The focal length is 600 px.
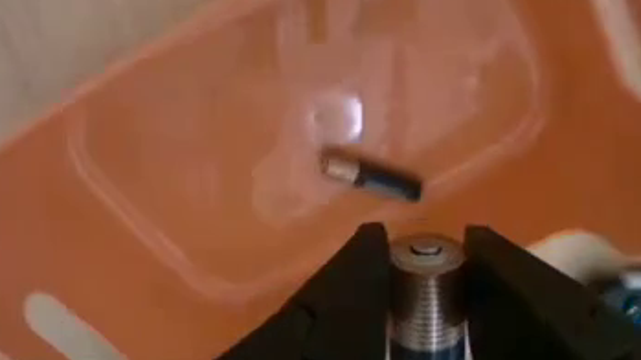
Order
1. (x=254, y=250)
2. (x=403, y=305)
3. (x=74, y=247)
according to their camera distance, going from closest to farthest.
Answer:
(x=403, y=305)
(x=74, y=247)
(x=254, y=250)

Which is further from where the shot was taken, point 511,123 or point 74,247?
point 511,123

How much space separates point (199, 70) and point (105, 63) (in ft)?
0.109

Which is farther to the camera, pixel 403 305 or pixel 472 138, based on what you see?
pixel 472 138

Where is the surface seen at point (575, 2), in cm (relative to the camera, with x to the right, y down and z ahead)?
(8.1, -5.6, 18.1)

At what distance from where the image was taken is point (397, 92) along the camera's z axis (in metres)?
0.229

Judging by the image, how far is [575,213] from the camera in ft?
0.686

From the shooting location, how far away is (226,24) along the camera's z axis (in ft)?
0.695

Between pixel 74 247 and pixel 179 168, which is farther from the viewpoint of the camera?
pixel 179 168

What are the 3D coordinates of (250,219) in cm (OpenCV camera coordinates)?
(-2.8, 1.6, 25.1)

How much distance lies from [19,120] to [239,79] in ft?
0.271

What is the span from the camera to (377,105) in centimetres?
23.2

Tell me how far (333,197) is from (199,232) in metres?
0.057

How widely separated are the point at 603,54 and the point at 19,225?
192 millimetres

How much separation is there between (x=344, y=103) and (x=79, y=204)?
0.104 meters

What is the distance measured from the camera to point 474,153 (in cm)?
24.4

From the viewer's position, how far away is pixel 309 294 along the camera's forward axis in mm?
77

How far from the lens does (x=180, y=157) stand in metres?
0.235

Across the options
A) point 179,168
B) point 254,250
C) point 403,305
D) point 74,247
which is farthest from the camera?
point 254,250

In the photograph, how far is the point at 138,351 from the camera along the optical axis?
218 mm

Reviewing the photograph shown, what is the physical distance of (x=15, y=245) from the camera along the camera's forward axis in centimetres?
19.2

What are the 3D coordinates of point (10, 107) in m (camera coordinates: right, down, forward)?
(-0.113, -0.027, 0.226)
